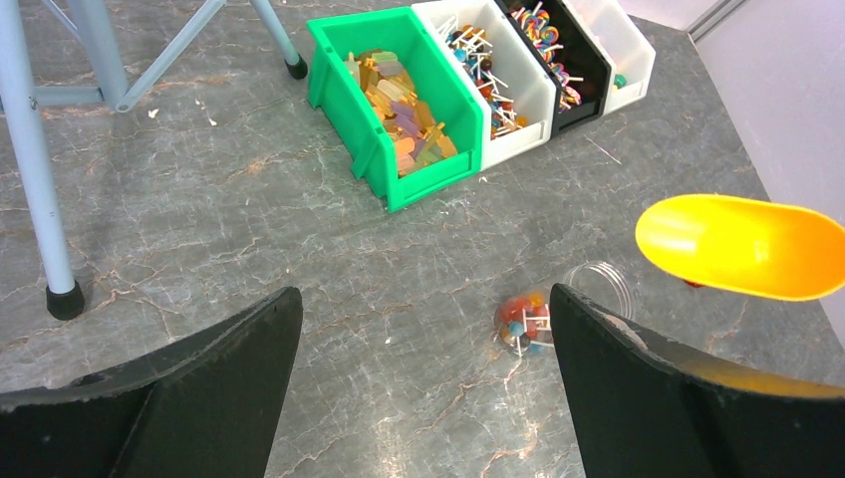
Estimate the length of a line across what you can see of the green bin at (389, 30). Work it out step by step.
Physical size: about 13.0 cm
Edges: (337, 130), (448, 63)
Size in the image = sqrt((448 - 337)^2 + (130 - 63)^2) = 130 px
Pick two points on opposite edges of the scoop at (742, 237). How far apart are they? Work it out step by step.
Physical size: about 5.9 cm
Edges: (734, 291), (749, 199)
Size in the image = sqrt((749 - 734)^2 + (291 - 199)^2) = 93 px
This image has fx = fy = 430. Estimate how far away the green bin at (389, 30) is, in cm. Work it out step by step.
Distance from the camera = focal length * physical size / size in the image = 430 * 13.0 / 130 = 43.0 cm
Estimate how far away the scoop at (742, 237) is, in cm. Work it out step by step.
Distance from the camera = focal length * physical size / size in the image = 430 * 5.9 / 93 = 27.3 cm
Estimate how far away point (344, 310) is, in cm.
37.8
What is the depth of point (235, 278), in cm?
35.3
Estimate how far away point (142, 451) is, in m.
0.066
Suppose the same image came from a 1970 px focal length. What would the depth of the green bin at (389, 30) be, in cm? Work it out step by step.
Distance from the camera = focal length * physical size / size in the image = 1970 * 13.0 / 130 = 197.0 cm
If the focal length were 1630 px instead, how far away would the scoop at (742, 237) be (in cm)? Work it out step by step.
Distance from the camera = focal length * physical size / size in the image = 1630 * 5.9 / 93 = 103.4 cm
